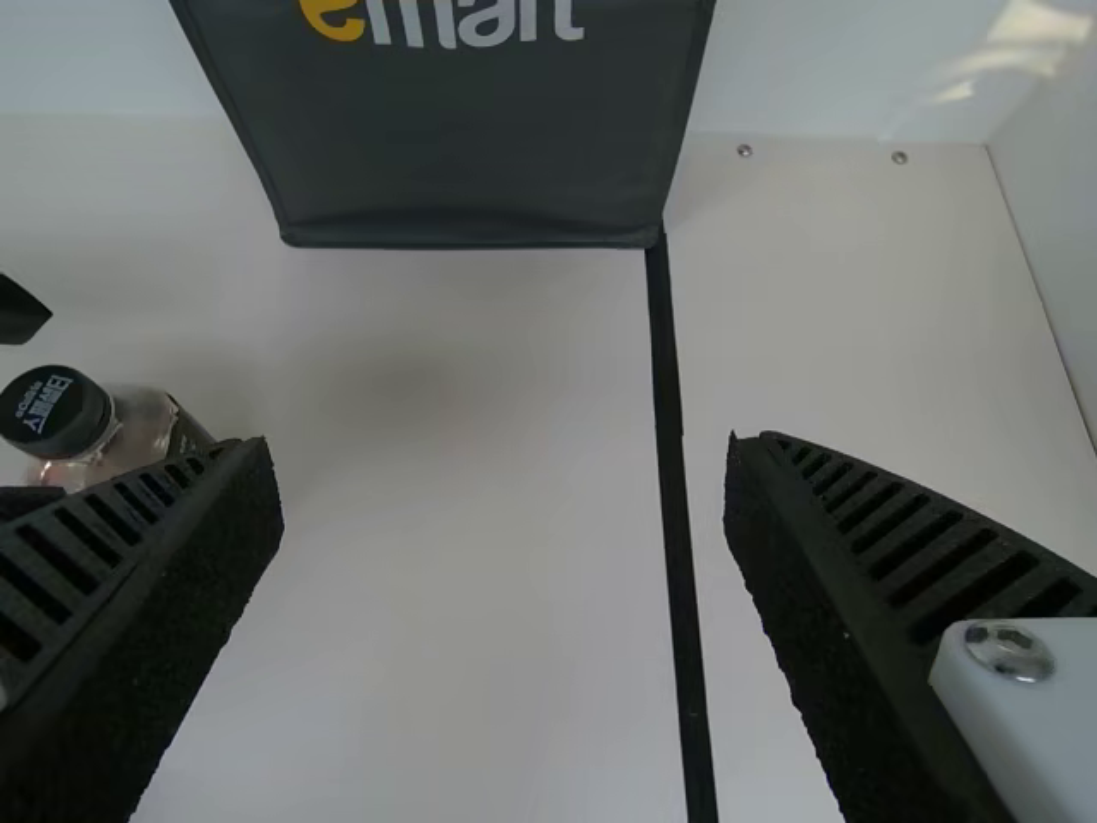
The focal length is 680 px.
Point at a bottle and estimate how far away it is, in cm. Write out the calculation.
Location: (86, 432)
Edges: (13, 445), (163, 393)
Apparent size = √((163 - 13)² + (445 - 393)²) = 159 px
Real size ≈ 7.3 cm
Depth = focal length × real size / apparent size = 680 × 7.3 / 159 = 31.2 cm
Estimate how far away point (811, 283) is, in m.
0.532
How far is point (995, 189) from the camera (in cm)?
58.5
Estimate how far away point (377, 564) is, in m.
0.424
